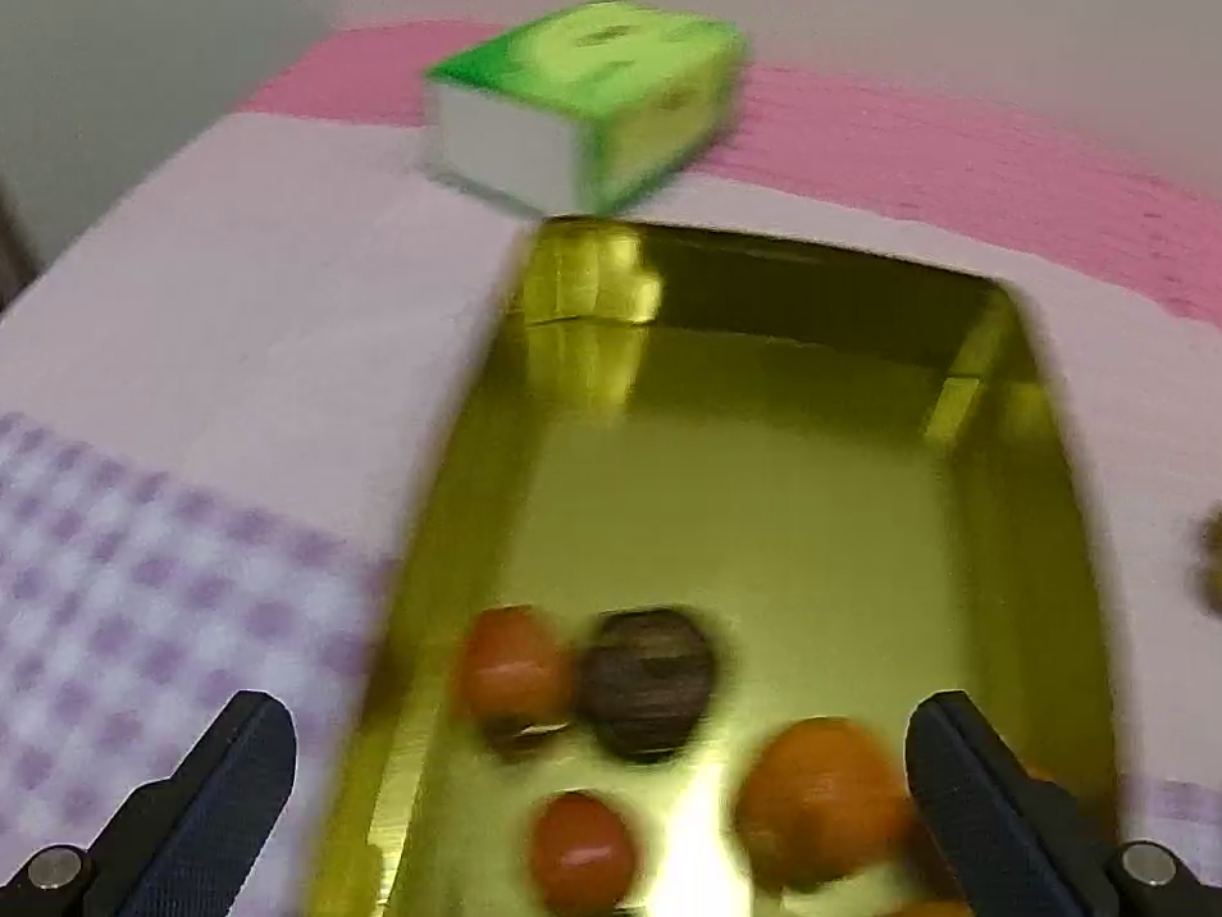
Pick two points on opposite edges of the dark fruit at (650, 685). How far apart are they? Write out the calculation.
True span ≈ 3.6 cm
Endpoints: (574, 685), (720, 685)
Apparent span = 720 − 574 = 146 px
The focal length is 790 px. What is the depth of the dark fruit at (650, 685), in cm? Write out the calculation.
Depth = focal length × true span ÷ apparent span = 790 × 3.6 ÷ 146 = 19.5 cm
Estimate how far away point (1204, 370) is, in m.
0.288
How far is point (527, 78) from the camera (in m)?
0.299
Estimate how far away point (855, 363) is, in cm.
27.9
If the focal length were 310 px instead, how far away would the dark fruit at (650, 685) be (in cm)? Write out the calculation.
Depth = focal length × true span ÷ apparent span = 310 × 3.6 ÷ 146 = 7.6 cm
